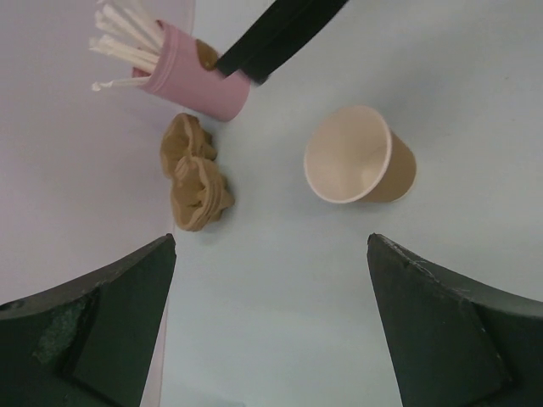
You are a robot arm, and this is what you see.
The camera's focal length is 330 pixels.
* **the lidless tan paper cup at (357, 160)_width (centimeters):** 10.2
* **camera range to the lidless tan paper cup at (357, 160) (centimeters):** 36.4
